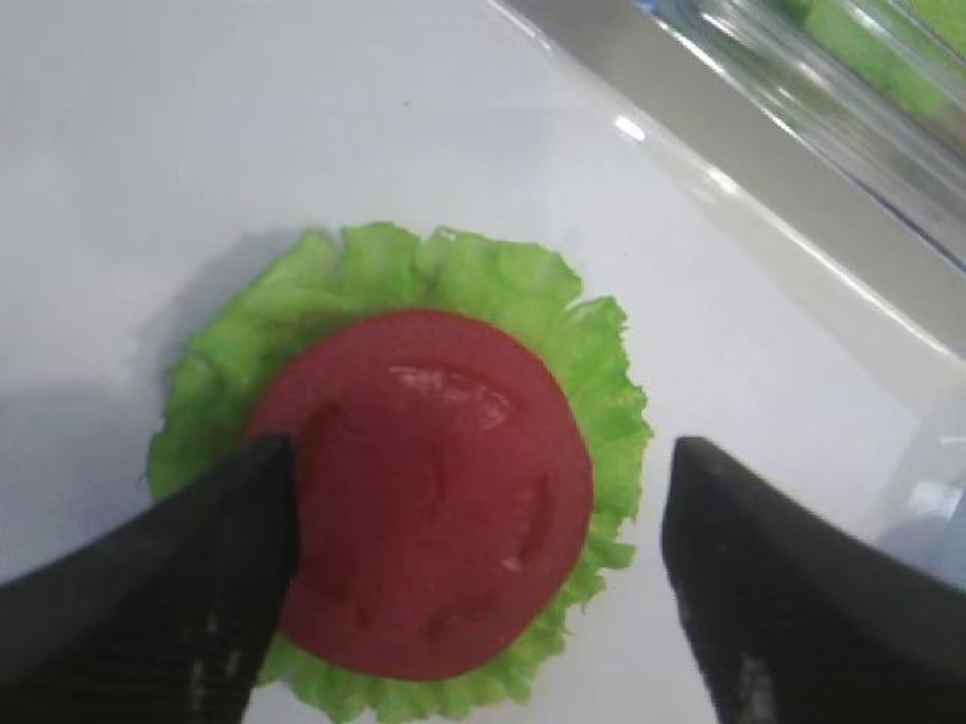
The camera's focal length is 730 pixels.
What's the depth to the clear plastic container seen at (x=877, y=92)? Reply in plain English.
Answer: 18.2 cm.
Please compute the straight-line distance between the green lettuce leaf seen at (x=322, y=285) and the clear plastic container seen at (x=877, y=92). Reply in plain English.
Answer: Approximately 14.2 cm.
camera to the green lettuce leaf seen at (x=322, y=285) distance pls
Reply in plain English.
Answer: I'd estimate 16.1 cm.
